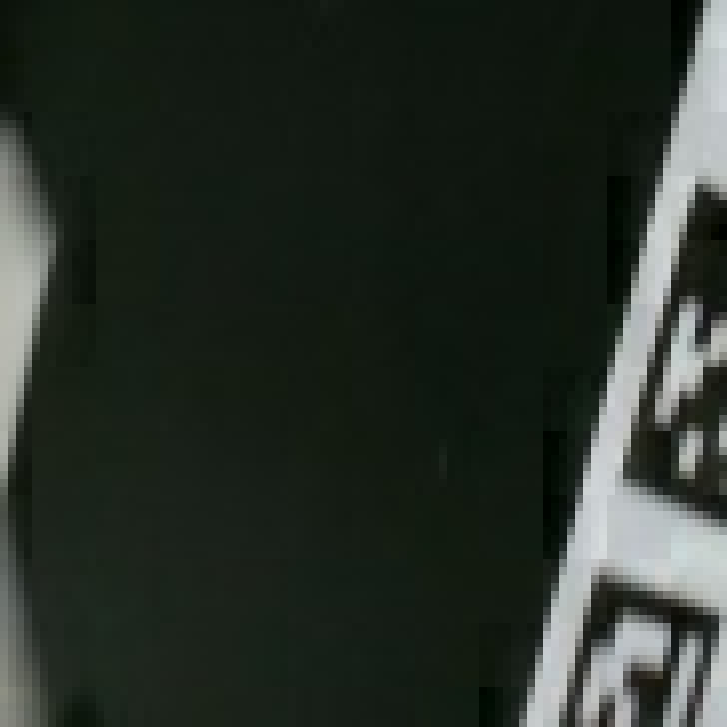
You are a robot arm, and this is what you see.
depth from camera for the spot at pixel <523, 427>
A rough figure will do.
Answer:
298 millimetres
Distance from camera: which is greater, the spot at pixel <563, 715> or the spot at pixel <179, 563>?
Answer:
The spot at pixel <563, 715>
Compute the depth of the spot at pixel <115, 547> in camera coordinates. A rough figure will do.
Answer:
261 millimetres
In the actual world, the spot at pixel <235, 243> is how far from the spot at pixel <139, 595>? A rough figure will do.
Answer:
44 millimetres
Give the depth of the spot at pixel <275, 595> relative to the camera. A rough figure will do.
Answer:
280 millimetres
